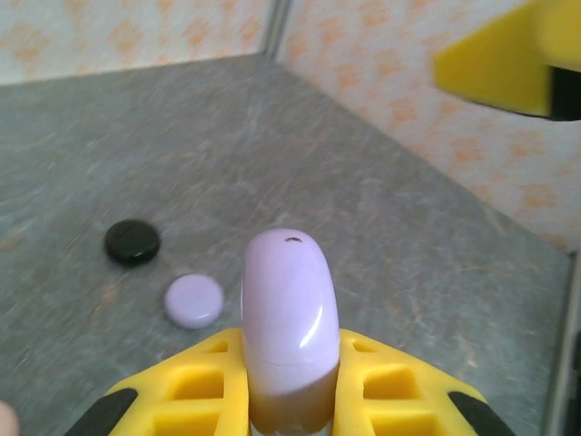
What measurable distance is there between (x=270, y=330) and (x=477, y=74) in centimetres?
17.1

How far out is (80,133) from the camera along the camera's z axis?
432 mm

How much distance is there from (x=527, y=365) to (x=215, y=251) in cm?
36.0

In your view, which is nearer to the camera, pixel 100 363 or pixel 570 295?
pixel 100 363

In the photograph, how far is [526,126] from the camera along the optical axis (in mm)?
581

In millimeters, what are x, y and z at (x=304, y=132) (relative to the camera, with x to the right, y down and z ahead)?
(31, -144, 594)

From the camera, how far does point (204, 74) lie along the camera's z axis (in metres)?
0.634

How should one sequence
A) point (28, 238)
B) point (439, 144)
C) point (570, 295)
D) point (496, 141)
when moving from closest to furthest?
1. point (28, 238)
2. point (570, 295)
3. point (496, 141)
4. point (439, 144)

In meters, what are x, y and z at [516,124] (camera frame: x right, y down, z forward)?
(0.383, -0.156, 0.589)

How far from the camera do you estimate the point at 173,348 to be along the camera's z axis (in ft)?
0.946

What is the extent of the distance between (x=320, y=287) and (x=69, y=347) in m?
0.270

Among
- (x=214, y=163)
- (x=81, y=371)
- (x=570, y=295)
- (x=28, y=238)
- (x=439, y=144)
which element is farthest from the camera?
(x=439, y=144)

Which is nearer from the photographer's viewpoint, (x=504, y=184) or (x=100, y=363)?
(x=100, y=363)

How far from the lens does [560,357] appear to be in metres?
0.410

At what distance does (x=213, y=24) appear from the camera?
67.6 centimetres

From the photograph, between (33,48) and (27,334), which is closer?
(27,334)

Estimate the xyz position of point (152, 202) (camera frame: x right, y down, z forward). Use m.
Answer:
(-0.146, -0.018, 0.390)

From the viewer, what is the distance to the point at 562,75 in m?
0.171

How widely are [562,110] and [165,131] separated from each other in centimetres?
43.6

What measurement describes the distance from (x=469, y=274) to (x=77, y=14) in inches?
25.20

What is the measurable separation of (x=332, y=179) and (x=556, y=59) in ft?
1.415

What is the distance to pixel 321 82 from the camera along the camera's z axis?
0.786 metres

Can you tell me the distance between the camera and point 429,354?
358 mm
